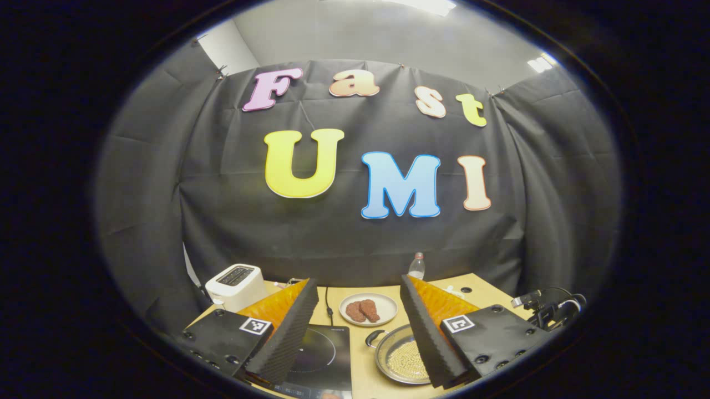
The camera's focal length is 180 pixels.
(1) What's the as-the-crow-flies distance from the point at (265, 138) to the point at (365, 225)? Measure in mm. Answer in JSON.
Solution: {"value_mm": 619}
(2) Given 400 millimeters, is the point at (365, 225) nearer the camera than that? Answer in JSON.
Solution: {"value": false}
(3) How far is the point at (228, 262) from me, looking through this camera? Measure in mm. Answer in JSON.
Solution: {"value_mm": 681}
(4) At what distance from the camera does the point at (415, 317) appear? Measure in mm. Answer in JSON.
Solution: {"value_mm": 84}
(5) What's farther from the viewpoint: the point at (265, 138) or the point at (298, 292)? Answer in JSON.
Solution: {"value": "point at (265, 138)"}
(6) Let me check the distance from the point at (228, 262) to the point at (381, 162). Measure in mm. Answer in JSON.
Solution: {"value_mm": 915}
